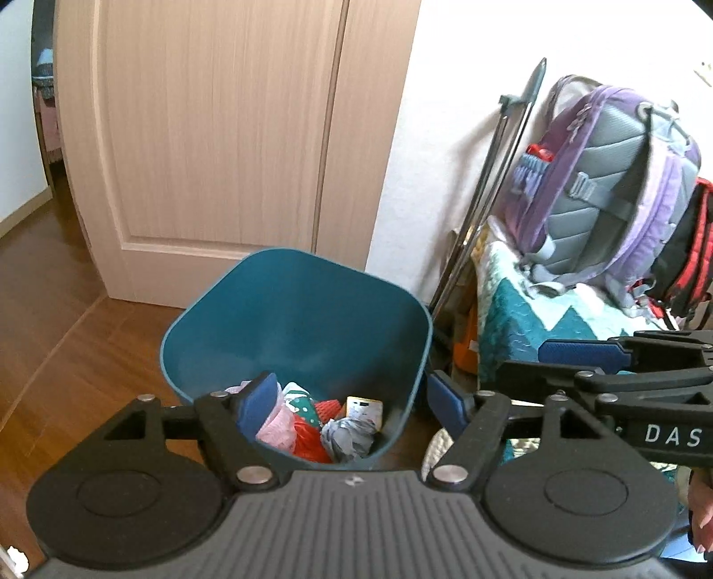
Can you tell how far the teal plastic bin @ x=298, y=321 is from the camera? (Unit: millimetres) Roughly is fine.
447 mm
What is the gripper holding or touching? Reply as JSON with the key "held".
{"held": "teal plastic bin"}
please estimate depth for point x=591, y=533
(Unit: millimetres) Roughly is fine.
35 mm
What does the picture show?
A black gripper is in front of an open container with a few crumpled items inside, in a room with a door and some bags.
Need the closer of the pale wooden door @ x=214, y=133 and the purple backpack @ x=606, y=187 to the camera.
The purple backpack
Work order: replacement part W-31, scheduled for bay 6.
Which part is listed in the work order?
The work order lists part W-31.
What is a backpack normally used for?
It is used for carrying belongings on your back.
How much farther away does point x=465, y=199 sit than point x=312, y=359? (Unit: millimetres) Roughly is fine.
230 mm
